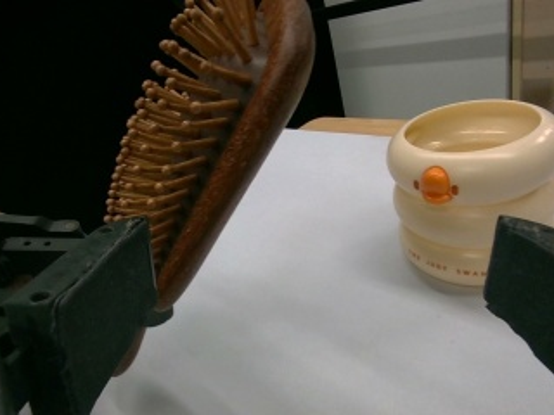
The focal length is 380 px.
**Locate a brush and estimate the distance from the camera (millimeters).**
<217, 139>, 118 mm

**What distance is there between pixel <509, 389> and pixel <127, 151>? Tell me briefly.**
I'd say 218 mm.

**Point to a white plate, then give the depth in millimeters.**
I don't see any white plate in this image.

